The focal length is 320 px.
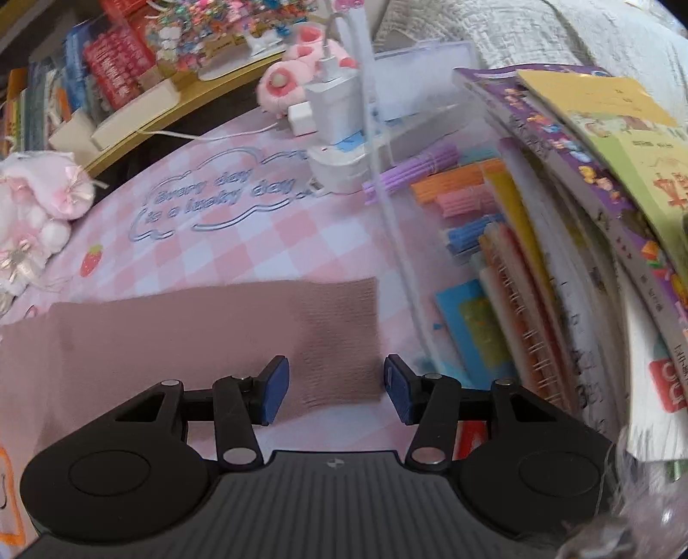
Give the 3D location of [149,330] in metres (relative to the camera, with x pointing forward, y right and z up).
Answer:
(0.206, -0.134, -0.032)

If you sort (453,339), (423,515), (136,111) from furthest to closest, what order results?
(136,111), (453,339), (423,515)

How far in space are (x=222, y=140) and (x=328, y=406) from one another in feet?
0.950

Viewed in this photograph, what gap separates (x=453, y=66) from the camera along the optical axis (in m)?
0.172

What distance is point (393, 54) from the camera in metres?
0.160

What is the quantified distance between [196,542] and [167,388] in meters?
0.056

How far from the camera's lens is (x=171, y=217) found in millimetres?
262

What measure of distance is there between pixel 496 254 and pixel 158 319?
220 mm

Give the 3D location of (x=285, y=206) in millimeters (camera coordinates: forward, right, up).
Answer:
(233, -36, 60)

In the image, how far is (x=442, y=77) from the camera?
0.577 ft

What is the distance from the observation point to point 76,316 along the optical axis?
23.5 cm

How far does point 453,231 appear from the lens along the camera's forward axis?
6.96 inches

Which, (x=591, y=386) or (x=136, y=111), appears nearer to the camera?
(x=591, y=386)

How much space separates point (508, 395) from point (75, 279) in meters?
0.376

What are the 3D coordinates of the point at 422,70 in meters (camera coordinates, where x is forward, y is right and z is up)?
(0.171, 0.059, 0.142)

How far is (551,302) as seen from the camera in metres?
0.109

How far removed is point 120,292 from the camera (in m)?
0.233

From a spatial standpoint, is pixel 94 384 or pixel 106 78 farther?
pixel 106 78

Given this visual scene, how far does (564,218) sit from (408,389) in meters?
0.102

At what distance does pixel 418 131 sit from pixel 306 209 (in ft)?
0.323

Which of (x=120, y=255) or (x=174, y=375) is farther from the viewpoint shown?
(x=120, y=255)

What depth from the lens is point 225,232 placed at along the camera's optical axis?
0.234 m

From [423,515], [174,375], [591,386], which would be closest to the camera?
[423,515]
